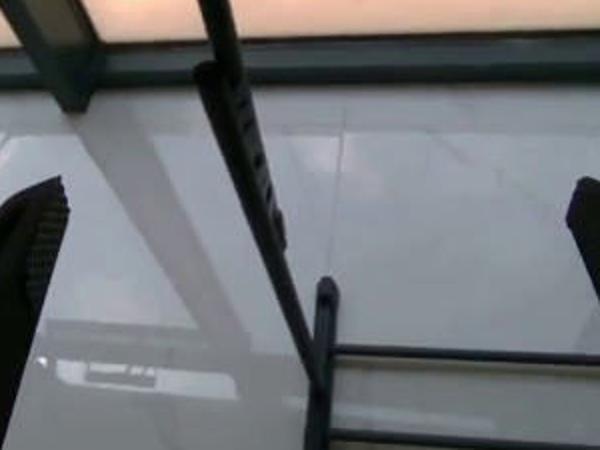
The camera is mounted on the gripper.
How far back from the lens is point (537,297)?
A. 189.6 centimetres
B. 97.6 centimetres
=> B. 97.6 centimetres
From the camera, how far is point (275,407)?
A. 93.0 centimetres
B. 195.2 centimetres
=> A. 93.0 centimetres
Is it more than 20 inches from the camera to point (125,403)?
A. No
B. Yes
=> B. Yes
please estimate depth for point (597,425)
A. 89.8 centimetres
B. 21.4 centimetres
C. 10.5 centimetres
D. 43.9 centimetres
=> A. 89.8 centimetres
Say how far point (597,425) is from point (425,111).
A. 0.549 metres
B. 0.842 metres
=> A. 0.549 metres
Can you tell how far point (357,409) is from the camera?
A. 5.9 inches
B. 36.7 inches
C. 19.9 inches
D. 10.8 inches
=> B. 36.7 inches
